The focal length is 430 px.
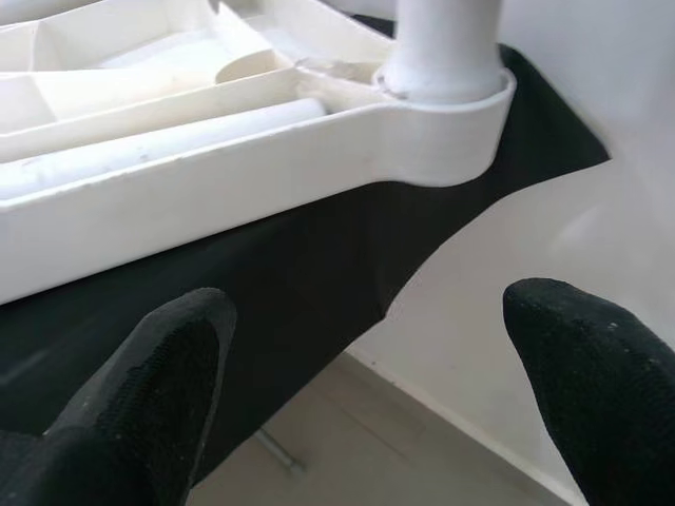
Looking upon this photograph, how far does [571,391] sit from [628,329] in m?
0.01

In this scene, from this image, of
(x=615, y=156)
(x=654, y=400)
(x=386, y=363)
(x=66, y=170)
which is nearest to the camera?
(x=654, y=400)

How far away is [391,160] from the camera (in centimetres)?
19.4

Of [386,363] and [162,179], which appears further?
[386,363]

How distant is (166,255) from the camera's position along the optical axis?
0.18m

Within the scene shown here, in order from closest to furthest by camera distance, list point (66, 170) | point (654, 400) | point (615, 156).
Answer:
point (654, 400) → point (66, 170) → point (615, 156)

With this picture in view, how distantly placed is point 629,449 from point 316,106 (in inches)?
6.41

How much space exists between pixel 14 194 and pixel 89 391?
12.0 centimetres

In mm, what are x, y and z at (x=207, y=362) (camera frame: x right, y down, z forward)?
(-26, 21, 83)

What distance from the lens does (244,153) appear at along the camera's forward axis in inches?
6.37

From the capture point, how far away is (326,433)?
2.744ft

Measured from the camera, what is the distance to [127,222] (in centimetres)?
16.3

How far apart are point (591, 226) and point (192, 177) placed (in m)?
0.36

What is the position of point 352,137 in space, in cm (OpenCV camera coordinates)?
(0.4, -4.7, 17.8)

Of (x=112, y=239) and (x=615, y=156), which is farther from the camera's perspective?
(x=615, y=156)

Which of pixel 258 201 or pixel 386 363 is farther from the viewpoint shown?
pixel 386 363

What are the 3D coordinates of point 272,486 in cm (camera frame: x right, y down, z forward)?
(-12.8, 43.2, 78.9)

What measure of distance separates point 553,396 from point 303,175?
0.13 metres

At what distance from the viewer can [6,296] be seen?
16.3cm

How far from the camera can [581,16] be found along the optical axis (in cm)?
29.7

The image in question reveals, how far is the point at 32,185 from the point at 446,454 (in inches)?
33.07

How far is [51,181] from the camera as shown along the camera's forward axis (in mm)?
151

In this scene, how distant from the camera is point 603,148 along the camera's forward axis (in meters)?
0.33
